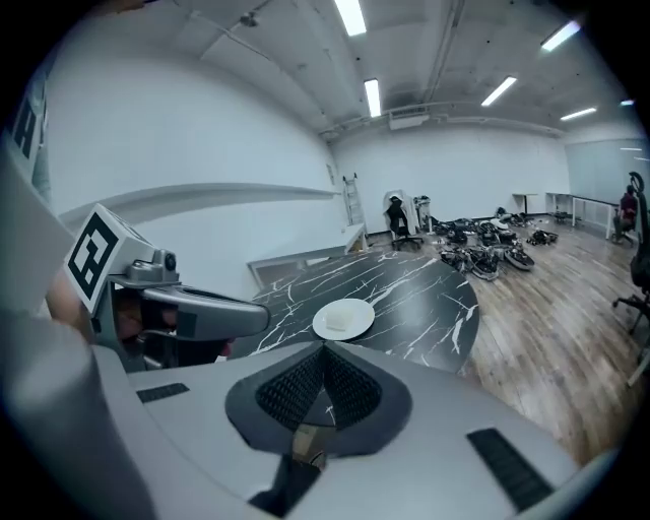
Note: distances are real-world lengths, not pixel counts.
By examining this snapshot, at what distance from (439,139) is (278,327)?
5.374 meters

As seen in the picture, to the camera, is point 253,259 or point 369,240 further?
point 369,240

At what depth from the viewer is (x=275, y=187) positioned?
175.6 centimetres

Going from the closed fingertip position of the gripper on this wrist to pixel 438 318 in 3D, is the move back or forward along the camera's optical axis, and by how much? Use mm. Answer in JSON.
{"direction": "forward", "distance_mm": 176}

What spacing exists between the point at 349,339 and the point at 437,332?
18.2cm

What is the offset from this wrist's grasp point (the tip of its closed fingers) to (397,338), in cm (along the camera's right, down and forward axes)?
(15.1, 10.0, 16.8)

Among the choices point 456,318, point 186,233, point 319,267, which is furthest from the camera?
point 186,233

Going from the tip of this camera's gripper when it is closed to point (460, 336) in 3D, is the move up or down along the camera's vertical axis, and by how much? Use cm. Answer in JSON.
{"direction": "down", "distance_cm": 8.8}

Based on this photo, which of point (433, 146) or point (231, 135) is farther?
point (433, 146)

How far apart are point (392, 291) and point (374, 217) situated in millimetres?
4388

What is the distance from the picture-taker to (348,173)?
4.218 m

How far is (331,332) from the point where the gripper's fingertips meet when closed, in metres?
0.253

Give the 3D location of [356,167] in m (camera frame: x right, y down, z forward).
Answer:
(0.914, -2.839, 4.071)

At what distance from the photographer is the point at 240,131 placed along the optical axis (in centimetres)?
119.1

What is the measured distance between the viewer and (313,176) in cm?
273.3

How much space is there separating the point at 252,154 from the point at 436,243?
3.223 metres

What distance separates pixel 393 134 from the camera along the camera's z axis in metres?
3.349

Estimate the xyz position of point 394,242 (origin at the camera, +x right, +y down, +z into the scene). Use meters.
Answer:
(1.482, -0.446, 3.146)

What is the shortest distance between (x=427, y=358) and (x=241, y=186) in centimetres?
172.9

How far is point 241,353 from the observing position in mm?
328

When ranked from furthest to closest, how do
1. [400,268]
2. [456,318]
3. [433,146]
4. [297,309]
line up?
1. [433,146]
2. [400,268]
3. [297,309]
4. [456,318]

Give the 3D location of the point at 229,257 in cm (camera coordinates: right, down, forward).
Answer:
(-85.9, -4.7, 122.7)

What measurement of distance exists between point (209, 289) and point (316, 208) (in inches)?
96.63

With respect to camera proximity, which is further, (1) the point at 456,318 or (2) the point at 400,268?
(2) the point at 400,268

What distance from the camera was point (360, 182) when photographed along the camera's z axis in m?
4.191

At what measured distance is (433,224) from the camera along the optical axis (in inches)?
129.85

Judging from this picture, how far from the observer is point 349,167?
13.579 feet
